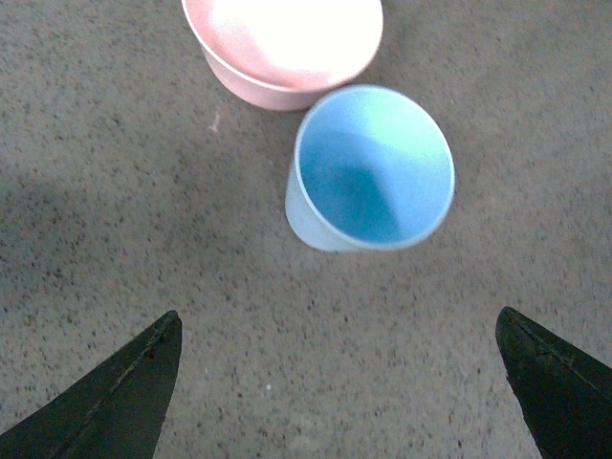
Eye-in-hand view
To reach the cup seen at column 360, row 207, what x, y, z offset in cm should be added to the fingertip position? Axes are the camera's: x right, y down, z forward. (2.7, -3.9, 14.8)
